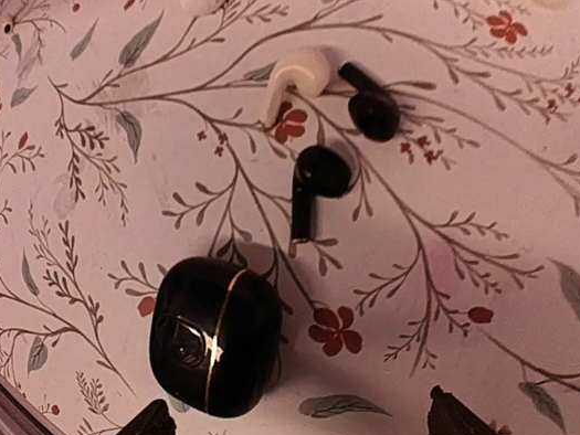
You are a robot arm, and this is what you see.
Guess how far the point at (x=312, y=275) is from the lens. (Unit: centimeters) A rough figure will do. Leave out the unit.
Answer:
12
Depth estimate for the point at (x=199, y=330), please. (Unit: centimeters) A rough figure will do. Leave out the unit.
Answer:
11
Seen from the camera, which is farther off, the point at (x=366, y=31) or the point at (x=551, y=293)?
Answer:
point at (x=366, y=31)
